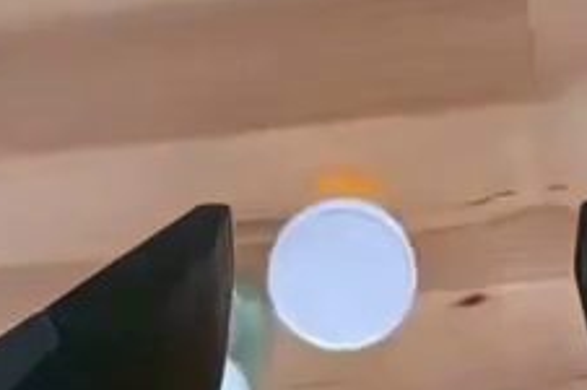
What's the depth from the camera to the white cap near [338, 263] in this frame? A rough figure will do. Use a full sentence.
The z-distance from the camera to the white cap near [338, 263] is 0.15 m.

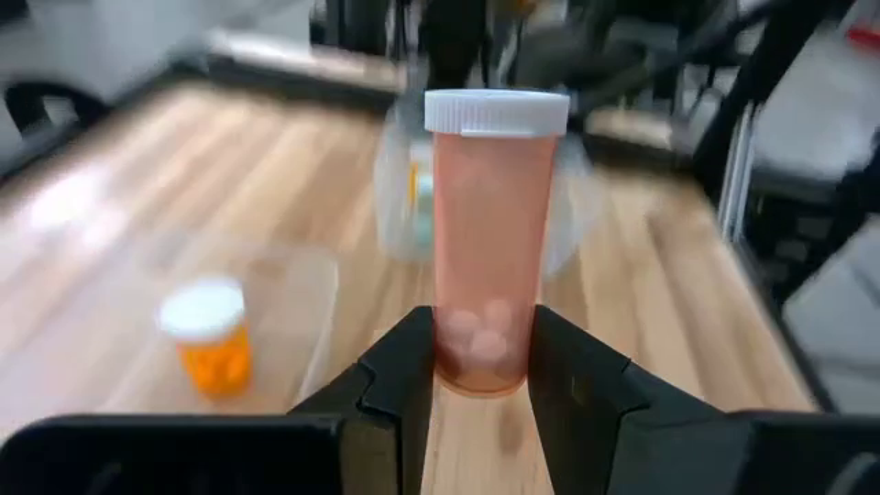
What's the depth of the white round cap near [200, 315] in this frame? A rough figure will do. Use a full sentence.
The z-distance from the camera to the white round cap near [200, 315] is 0.25 m.

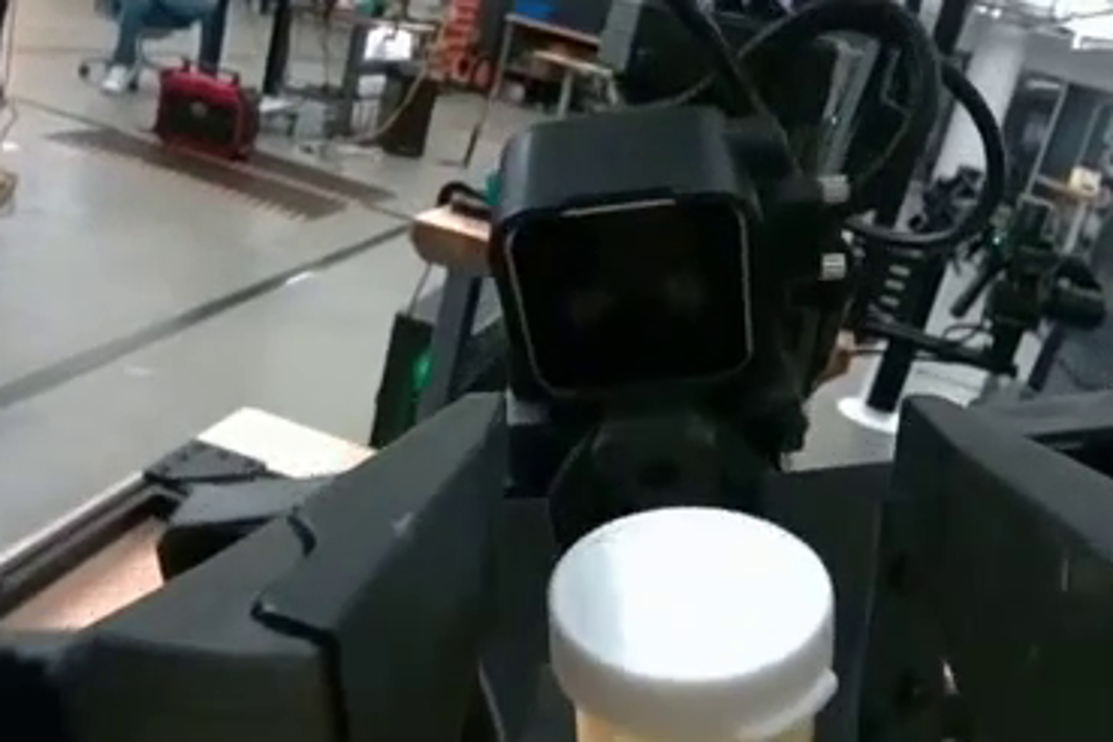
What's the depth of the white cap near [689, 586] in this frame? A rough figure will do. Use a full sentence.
The z-distance from the camera to the white cap near [689, 586] is 0.09 m.

